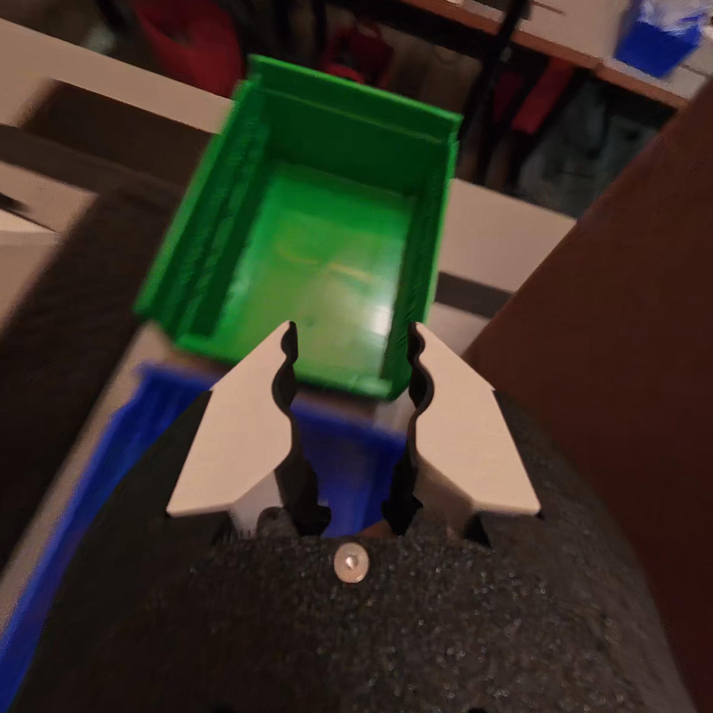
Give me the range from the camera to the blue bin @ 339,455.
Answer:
30.1 centimetres, roughly.
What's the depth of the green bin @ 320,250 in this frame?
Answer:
Depth: 35.9 centimetres.
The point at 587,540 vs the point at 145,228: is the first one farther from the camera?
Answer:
No
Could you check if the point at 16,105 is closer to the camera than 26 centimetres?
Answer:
No
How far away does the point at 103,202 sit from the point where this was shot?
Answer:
I'd say 31.5 centimetres.
